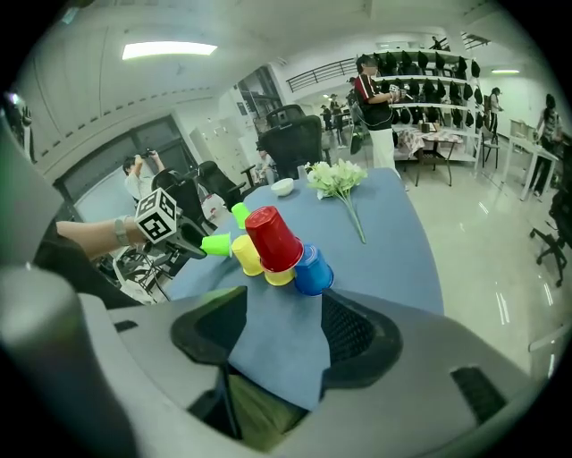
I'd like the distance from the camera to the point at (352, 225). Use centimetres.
31 cm
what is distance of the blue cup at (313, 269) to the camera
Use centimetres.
19 cm
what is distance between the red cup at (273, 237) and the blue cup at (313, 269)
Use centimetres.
8 cm
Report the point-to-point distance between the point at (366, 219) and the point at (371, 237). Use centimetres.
6 cm
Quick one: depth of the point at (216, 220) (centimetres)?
266 cm
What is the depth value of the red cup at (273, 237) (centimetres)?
17 cm
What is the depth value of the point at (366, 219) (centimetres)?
31 cm
